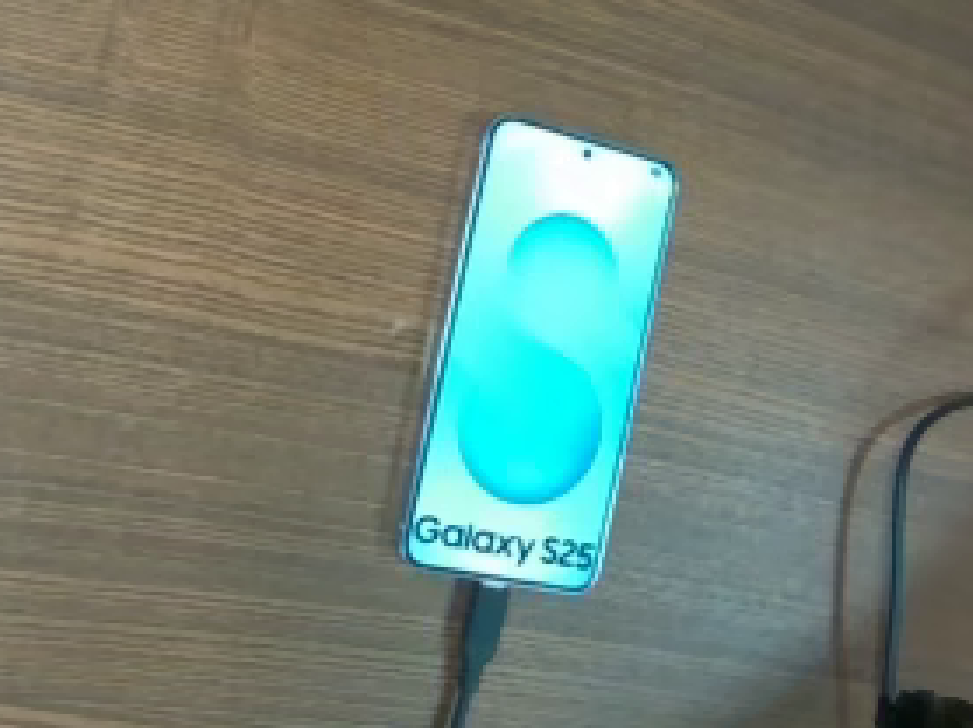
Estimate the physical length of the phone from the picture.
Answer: 0.145 m
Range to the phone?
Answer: 0.369 m
